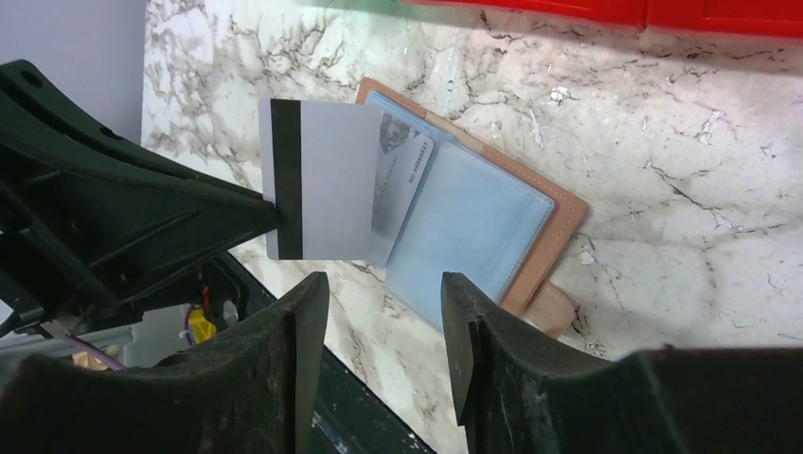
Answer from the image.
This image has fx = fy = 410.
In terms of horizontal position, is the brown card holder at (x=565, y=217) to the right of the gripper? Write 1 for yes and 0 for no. 1
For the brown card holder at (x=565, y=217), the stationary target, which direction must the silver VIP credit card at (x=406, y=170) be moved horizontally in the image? right
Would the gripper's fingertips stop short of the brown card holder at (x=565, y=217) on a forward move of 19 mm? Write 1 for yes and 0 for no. 1
